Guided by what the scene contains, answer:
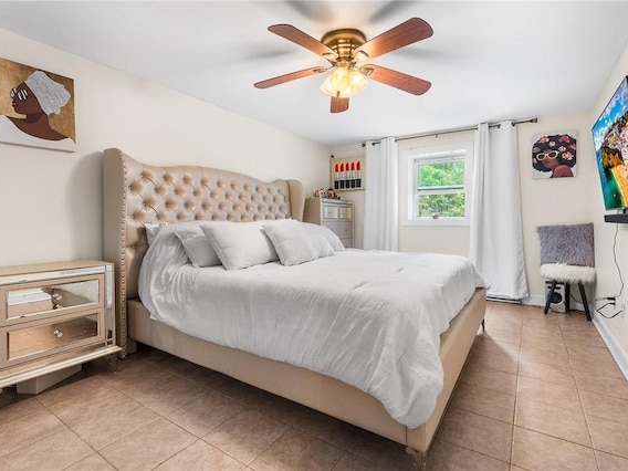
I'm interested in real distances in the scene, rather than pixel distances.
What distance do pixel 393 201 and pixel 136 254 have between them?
11.1ft

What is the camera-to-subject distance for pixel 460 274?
226cm

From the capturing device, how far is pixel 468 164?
169 inches

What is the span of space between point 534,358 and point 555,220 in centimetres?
209

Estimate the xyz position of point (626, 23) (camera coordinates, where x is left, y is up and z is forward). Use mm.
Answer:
(-1888, 1281, 2003)

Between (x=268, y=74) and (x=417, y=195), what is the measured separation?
9.47 feet

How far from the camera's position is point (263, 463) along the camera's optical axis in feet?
4.51

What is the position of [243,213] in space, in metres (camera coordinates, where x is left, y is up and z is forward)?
(0.75, 0.23, 3.49)

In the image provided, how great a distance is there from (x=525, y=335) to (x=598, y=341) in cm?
53

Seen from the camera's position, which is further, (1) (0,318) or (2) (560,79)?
(2) (560,79)

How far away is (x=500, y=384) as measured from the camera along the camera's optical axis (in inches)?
81.5

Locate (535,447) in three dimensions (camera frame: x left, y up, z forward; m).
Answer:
(-1.00, -0.96, 1.49)

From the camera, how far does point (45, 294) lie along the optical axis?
186cm

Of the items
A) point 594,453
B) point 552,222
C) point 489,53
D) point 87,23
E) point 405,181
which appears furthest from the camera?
point 405,181

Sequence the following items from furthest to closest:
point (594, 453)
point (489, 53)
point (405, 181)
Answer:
point (405, 181)
point (489, 53)
point (594, 453)

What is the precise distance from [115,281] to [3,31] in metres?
1.72

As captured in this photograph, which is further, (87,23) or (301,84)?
(301,84)

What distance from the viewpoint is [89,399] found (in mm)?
1862

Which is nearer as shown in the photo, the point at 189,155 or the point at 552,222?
the point at 189,155

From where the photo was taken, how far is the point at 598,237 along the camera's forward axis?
3.29 metres

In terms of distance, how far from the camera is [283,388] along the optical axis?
1652 mm

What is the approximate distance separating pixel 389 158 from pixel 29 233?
402cm

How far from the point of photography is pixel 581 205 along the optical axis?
145 inches
